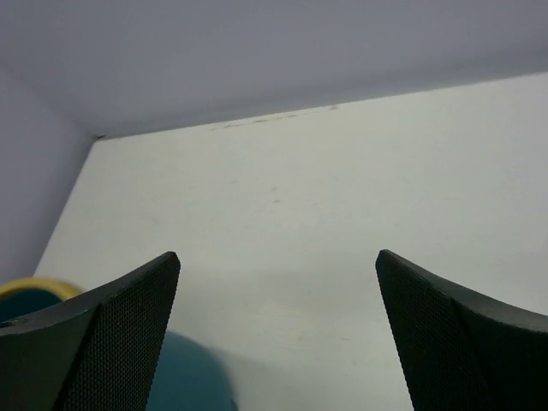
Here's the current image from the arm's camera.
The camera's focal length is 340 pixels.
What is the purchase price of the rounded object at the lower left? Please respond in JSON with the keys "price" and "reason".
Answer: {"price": null, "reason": "The price cannot be determined from the photograph."}
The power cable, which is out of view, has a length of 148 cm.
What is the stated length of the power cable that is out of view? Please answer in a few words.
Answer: 148 cm.
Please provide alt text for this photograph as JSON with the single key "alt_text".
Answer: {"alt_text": "Two black gripper fingers above a pale surface bordered by grey walls, with a teal, yellow-rimmed rounded object at the lower left."}
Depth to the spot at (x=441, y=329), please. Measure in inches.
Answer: 3.6
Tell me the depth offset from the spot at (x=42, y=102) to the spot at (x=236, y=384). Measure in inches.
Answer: -13.0
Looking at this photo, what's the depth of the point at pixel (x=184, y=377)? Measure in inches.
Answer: 18.9
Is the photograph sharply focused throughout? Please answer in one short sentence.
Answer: No, much of the photograph appears soft and blurred.
